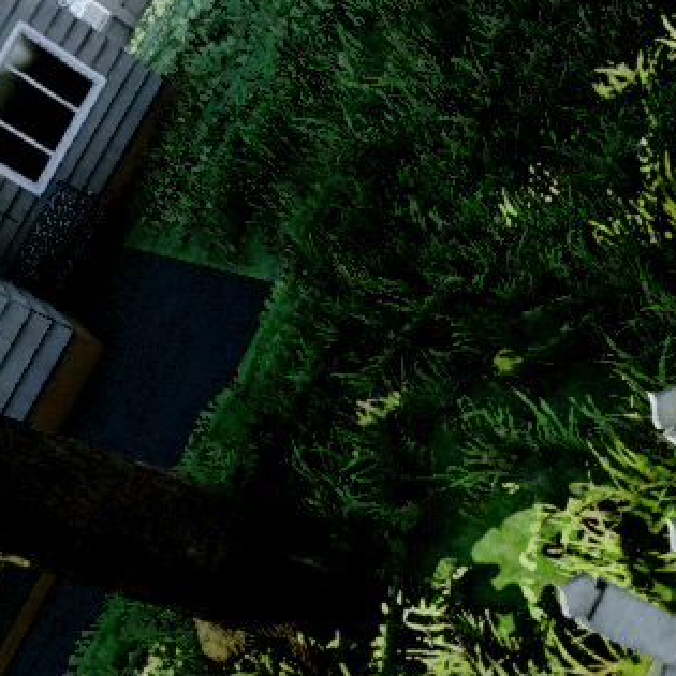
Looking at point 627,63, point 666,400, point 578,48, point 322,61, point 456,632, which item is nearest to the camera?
point 666,400

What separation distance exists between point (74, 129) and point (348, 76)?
5901mm

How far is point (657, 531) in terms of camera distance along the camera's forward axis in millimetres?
2374

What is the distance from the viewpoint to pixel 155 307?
22.6 ft

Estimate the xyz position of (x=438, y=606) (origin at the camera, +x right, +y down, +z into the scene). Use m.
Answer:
(0.36, 0.99, 2.64)

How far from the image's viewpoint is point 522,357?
9.79ft

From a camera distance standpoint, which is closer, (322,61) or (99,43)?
(322,61)

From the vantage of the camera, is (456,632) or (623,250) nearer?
(456,632)

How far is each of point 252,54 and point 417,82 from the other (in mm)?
4665

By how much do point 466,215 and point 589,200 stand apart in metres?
0.67

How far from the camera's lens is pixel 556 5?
3801 mm

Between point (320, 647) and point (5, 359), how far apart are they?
539 cm

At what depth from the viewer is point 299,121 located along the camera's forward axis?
5617 millimetres

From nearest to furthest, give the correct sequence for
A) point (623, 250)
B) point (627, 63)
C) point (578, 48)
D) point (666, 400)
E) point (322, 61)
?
point (666, 400)
point (623, 250)
point (627, 63)
point (578, 48)
point (322, 61)

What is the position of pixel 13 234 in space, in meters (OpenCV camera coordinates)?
(-4.71, -1.50, 9.43)

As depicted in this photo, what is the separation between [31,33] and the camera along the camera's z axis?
9076 mm

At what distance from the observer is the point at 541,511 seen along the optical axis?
2.69 m

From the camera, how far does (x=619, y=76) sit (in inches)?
130

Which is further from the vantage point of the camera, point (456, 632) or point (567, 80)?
point (567, 80)

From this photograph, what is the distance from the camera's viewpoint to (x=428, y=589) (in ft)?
9.47

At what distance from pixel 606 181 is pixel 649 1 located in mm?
842

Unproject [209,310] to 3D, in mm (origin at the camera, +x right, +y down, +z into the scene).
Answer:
(-1120, -248, 5779)

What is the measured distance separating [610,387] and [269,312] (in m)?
2.72
